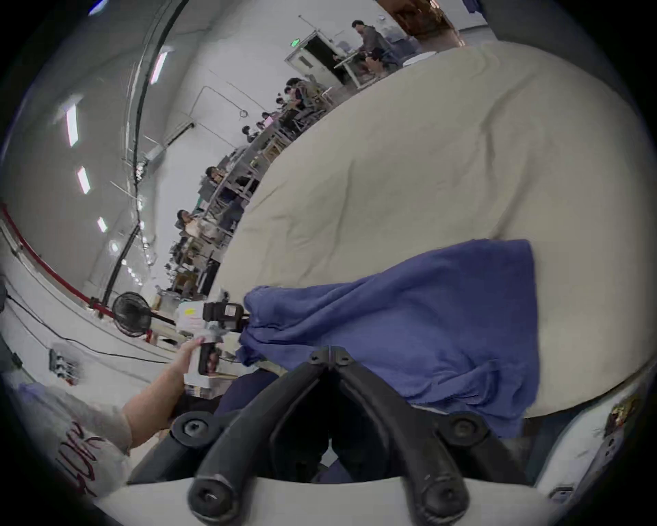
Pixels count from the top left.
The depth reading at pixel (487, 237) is 0.185 metres.
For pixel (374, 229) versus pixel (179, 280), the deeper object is pixel (179, 280).
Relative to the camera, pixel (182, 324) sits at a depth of 0.355 metres.
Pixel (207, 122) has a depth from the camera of 5.882 metres.
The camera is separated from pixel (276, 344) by 0.307 metres.
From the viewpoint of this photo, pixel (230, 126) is 6.201 metres away.
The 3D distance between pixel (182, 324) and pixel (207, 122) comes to 9.676 metres.
